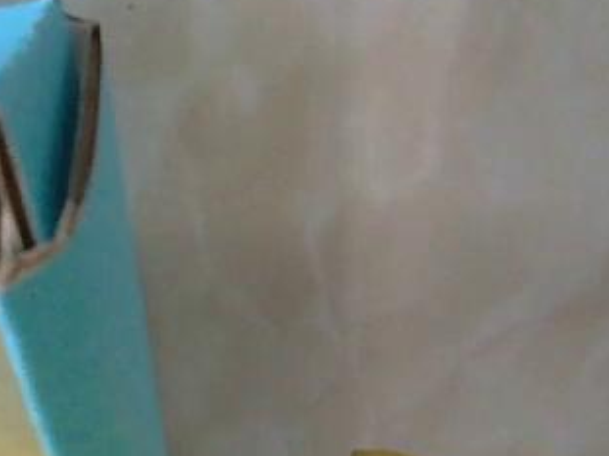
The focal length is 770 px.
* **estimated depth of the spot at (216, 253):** 3.8 inches
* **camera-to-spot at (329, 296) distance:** 4.1 inches
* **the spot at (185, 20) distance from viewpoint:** 3.1 inches
